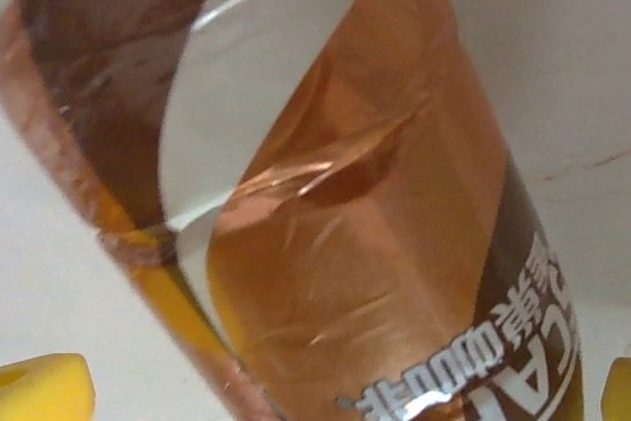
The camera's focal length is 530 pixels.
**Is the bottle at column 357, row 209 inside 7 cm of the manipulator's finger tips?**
Yes

